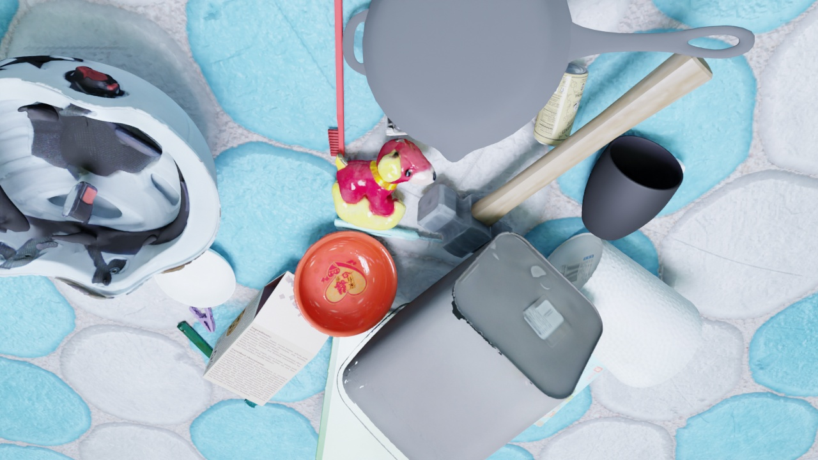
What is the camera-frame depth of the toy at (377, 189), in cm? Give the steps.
Edge pixels: (336, 178), (435, 178)
Real size across the line of sight: about 11.2 cm
Size in pixels = 435 - 336 = 99 px
Focal length: about 590 px
Distance from the camera = focal length * real size / size in pixels = 590 * 11.2 / 99 = 66.7 cm
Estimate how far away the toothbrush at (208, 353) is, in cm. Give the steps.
Edge pixels: (180, 321), (256, 405)
Real size across the line of sight: about 16.8 cm
Size in pixels = sqrt((256 - 180)^2 + (405 - 321)^2) = 113 px
Distance from the camera = focal length * real size / size in pixels = 590 * 16.8 / 113 = 87.7 cm
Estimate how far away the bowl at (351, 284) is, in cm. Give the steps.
Edge pixels: (345, 231), (345, 337)
Real size across the line of sight: about 13.1 cm
Size in pixels = 337 - 231 = 106 px
Distance from the camera = focal length * real size / size in pixels = 590 * 13.1 / 106 = 72.9 cm
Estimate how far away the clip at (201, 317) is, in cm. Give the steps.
Edge pixels: (190, 306), (212, 332)
Real size across the line of sight: about 4.8 cm
Size in pixels = sqrt((212 - 190)^2 + (332 - 306)^2) = 34 px
Distance from the camera = focal length * real size / size in pixels = 590 * 4.8 / 34 = 83.3 cm
